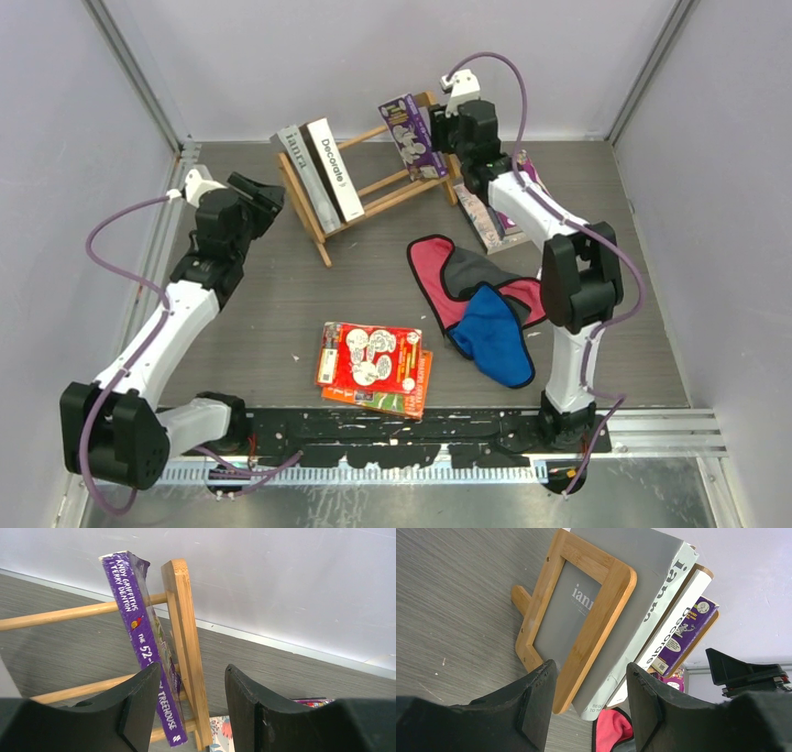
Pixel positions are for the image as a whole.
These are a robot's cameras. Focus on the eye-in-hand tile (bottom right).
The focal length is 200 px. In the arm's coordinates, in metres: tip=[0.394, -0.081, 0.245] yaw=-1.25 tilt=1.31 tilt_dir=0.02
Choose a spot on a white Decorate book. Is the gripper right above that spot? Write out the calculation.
White Decorate book: at (665, 634)
Spot straight below the gripper: (478, 684)
Offset right in the picture ≈ 0.113 m
Offset up in the picture ≈ 0.050 m
Picture right, in the arm's axes = (cos(yaw), sin(yaw)) = (cos(-1.25), sin(-1.25)) = (0.315, -0.949)
Picture up, in the arm's axes = (-sin(yaw), cos(yaw)) = (0.949, 0.315)
Move = offset right × picture right + offset up × picture up = 0.113 × (0.315, -0.949) + 0.050 × (0.949, 0.315) = (0.083, -0.091) m
New position = tip + move = (0.394, -0.081) + (0.083, -0.091) = (0.477, -0.172) m
Distance to move = √(0.083² + (-0.091)²) = 0.123 m
Lined up (within 0.02 m)? 0.123 ≥ 0.02, so no
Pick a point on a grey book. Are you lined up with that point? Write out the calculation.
Grey book: at (644, 551)
Spot straight below the gripper: (478, 684)
Offset right in the picture ≈ 0.033 m
Offset up in the picture ≈ 0.104 m
Picture right, in the arm's axes = (cos(yaw), sin(yaw)) = (cos(-1.25), sin(-1.25)) = (0.315, -0.949)
Picture up, in the arm's axes = (-sin(yaw), cos(yaw)) = (0.949, 0.315)
Move = offset right × picture right + offset up × picture up = 0.033 × (0.315, -0.949) + 0.104 × (0.949, 0.315) = (0.109, 0.001) m
New position = tip + move = (0.394, -0.081) + (0.109, 0.001) = (0.503, -0.080) m
Distance to move = √(0.109² + 0.001²) = 0.109 m
Lined up (within 0.02 m)? 0.109 ≥ 0.02, so no
